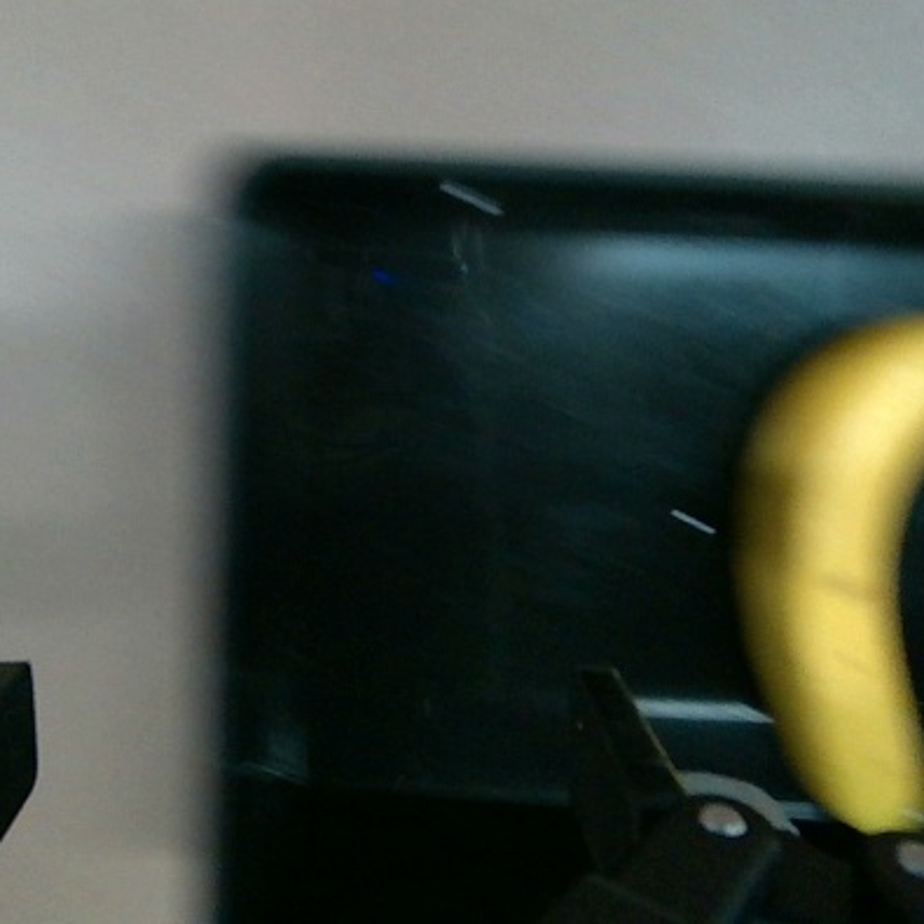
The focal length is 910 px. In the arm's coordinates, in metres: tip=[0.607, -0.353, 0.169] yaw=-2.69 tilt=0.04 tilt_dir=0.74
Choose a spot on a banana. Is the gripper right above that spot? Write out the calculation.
Banana: at (840, 574)
Spot straight below the gripper: (349, 497)
Error right in the picture ≈ 0.160 m
Error up in the picture ≈ -0.019 m
Picture right, in the arm's axes = (cos(yaw), sin(yaw)) = (cos(-2.69), sin(-2.69)) = (-0.900, -0.436)
Picture up, in the arm's axes = (-sin(yaw), cos(yaw)) = (0.436, -0.900)
Move = error right × picture right + error up × picture up = 0.160 × (-0.900, -0.436) + (-0.019) × (0.436, -0.900) = (-0.152, -0.053) m
New position = tip + move = (0.607, -0.353) + (-0.152, -0.053) = (0.455, -0.406) m
Length of the move = √((-0.152)² + (-0.053)²) = 0.161 m
Lined up (within 0.02 m)? 0.161 ≥ 0.02, so no
